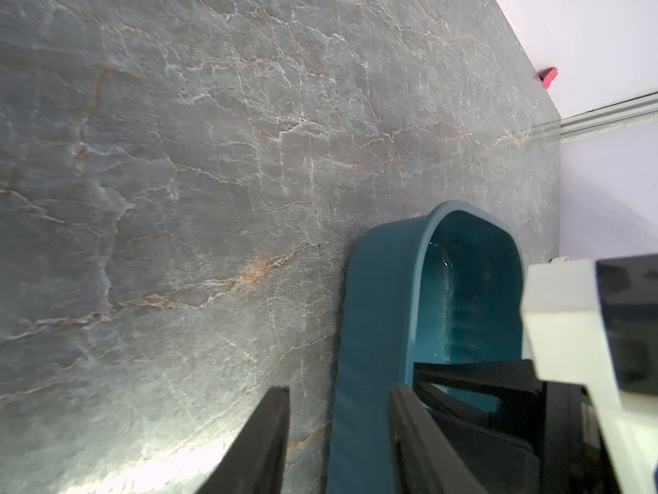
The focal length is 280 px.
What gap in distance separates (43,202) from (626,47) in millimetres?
742

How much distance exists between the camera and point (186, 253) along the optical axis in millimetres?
128

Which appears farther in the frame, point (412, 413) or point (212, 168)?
point (212, 168)

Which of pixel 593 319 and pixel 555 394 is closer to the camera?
pixel 593 319

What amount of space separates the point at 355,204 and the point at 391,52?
0.413ft

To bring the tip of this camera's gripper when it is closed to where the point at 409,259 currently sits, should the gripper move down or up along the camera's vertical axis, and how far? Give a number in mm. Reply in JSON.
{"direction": "up", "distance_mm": 43}

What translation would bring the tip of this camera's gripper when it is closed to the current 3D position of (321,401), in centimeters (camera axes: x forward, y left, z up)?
(8.0, 0.6, -4.1)

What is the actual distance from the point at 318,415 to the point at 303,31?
22.2 centimetres

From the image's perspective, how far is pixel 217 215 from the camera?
0.137 metres

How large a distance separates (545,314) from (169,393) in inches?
5.84

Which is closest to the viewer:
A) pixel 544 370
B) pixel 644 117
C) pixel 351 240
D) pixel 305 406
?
pixel 544 370

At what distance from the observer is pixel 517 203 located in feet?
1.332

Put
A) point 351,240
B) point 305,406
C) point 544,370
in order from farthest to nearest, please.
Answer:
point 351,240, point 305,406, point 544,370

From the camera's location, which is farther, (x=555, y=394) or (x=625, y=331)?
(x=555, y=394)

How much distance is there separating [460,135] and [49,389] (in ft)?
1.142

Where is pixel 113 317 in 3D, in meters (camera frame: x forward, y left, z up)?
(0.112, 0.085, -0.026)

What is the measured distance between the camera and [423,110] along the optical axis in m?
0.249

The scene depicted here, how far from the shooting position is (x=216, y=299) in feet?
0.447

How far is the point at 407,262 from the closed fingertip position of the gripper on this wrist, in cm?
7.0

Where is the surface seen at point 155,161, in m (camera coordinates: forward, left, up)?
(0.121, 0.075, 0.035)

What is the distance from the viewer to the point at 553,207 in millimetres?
538

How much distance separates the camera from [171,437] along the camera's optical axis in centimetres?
12.4

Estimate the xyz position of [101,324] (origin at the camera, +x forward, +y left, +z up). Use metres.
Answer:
(0.110, 0.088, -0.028)

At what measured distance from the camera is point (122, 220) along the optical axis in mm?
114

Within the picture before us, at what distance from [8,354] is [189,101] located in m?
0.111

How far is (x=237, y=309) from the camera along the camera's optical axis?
0.142 m

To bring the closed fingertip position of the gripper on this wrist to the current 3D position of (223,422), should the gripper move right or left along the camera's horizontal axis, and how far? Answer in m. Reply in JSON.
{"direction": "left", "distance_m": 0.054}
